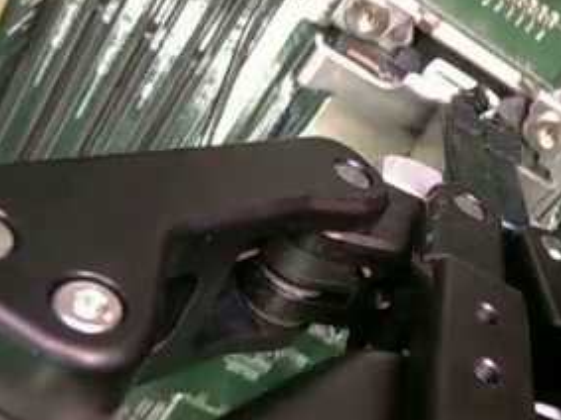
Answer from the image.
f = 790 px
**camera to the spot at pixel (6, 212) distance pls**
Its depth is about 78 mm.

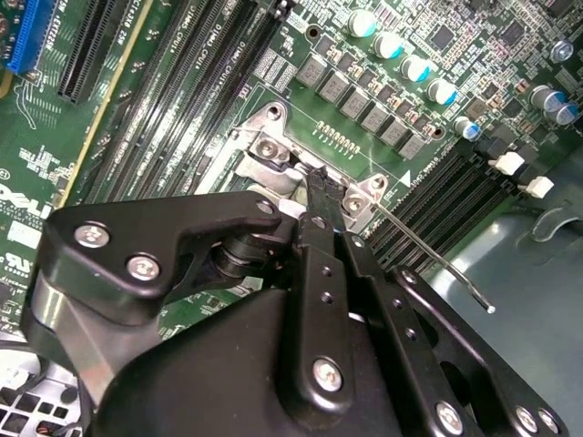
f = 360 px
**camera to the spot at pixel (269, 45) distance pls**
Its depth is about 132 mm.

